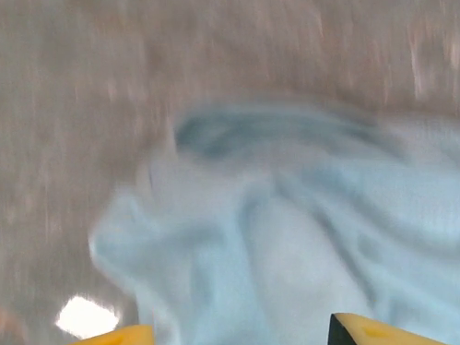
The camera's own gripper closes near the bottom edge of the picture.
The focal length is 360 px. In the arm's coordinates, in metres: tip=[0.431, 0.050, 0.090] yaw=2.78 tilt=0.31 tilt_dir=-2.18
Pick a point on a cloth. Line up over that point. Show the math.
Cloth: at (287, 216)
Where the gripper would land: (229, 250)
Gap right in the image ≈ 0.026 m
Gap up in the image ≈ 0.015 m
Image right, in the arm's axes = (cos(yaw), sin(yaw)) = (cos(2.78), sin(2.78)) = (-0.935, 0.354)
Image up, in the arm's axes = (-sin(yaw), cos(yaw)) = (-0.354, -0.935)
Move = gap right · image right + gap up · image up = 0.026 · (-0.935, 0.354) + 0.015 · (-0.354, -0.935) = (-0.030, -0.005) m
Goal = tip + move = (0.431, 0.050) + (-0.030, -0.005) = (0.401, 0.045) m
Length of the move = √((-0.030)² + (-0.005)²) = 0.030 m
Already lined up (within 0.02 m)? 0.030 ≥ 0.02, so no
